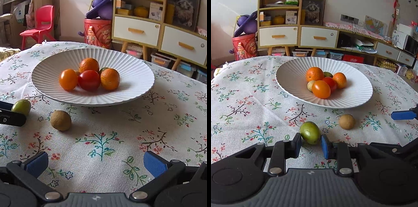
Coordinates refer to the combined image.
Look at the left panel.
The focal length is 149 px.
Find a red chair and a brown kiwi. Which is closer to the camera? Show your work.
Red chair: pixel (39, 26), depth ≈ 124.9 cm
Brown kiwi: pixel (60, 120), depth ≈ 17.8 cm
Comparison: 17.8 < 124.9
Closer to the camera: brown kiwi
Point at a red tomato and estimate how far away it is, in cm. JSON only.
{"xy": [89, 80], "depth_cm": 22.9}
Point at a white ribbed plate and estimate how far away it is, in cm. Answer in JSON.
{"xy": [136, 85], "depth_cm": 22.4}
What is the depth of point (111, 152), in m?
0.165
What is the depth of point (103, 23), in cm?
103.8
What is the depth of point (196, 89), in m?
0.300
